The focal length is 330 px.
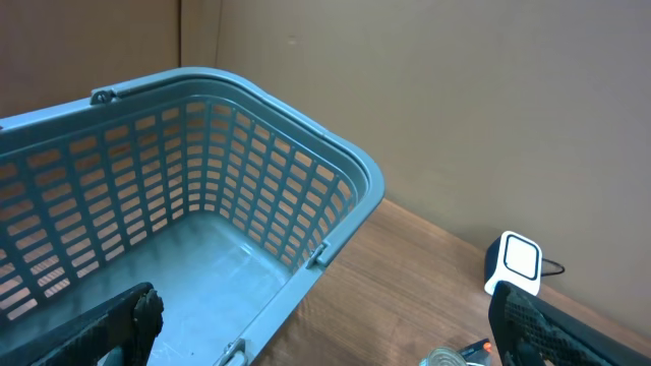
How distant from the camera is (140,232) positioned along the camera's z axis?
0.476 m

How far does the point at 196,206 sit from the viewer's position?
21.66 inches

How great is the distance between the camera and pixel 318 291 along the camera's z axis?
1.849 feet

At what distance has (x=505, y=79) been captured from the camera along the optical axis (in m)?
0.580

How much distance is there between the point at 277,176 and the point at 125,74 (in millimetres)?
388

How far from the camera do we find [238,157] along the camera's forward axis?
497 mm

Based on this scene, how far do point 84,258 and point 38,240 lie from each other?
8.1 cm

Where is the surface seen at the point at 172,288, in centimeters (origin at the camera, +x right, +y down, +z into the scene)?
(-21.7, 14.8, 46.5)

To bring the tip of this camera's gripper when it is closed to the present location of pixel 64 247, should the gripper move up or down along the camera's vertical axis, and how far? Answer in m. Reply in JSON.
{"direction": "down", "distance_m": 0.041}

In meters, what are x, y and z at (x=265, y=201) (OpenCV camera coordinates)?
(-0.089, 0.027, 0.494)

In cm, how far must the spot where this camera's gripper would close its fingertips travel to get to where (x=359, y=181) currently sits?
29.0

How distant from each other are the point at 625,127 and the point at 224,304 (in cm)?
70.3

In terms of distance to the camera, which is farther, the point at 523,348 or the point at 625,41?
the point at 625,41

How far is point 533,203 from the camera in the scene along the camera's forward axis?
67.5cm

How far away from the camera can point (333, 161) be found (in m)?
0.405

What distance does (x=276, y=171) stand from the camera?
1.560ft

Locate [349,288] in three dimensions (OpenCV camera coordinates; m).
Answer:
(0.042, 0.186, 0.586)

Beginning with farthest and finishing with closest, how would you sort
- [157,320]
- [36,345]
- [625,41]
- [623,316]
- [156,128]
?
[623,316] > [625,41] > [156,128] > [157,320] > [36,345]

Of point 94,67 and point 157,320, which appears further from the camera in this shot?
point 94,67

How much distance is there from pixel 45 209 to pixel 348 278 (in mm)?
447

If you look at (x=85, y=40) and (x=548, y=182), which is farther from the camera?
(x=548, y=182)

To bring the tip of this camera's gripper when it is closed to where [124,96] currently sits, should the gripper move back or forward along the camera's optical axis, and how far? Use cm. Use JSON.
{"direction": "forward", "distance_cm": 26.0}

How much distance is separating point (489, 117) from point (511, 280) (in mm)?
315

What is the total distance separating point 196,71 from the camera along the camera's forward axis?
42.6 centimetres

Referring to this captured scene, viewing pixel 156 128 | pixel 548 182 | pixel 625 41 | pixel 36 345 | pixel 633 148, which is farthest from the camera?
pixel 548 182

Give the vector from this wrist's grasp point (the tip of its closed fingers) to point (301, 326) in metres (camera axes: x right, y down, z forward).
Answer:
(-0.037, 0.188, 0.415)

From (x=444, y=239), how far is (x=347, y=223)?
521 mm
